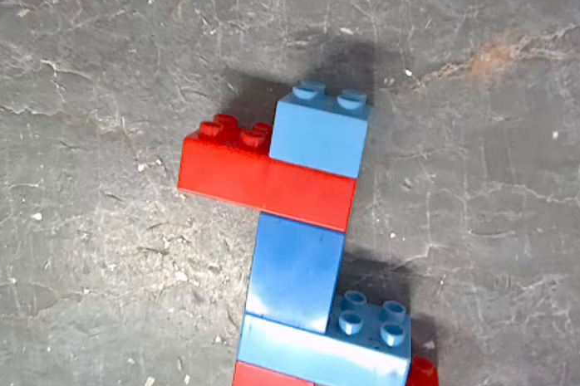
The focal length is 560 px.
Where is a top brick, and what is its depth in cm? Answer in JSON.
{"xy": [321, 124], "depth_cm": 19.4}
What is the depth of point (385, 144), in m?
0.224
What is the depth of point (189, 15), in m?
0.228
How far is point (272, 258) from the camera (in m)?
0.207
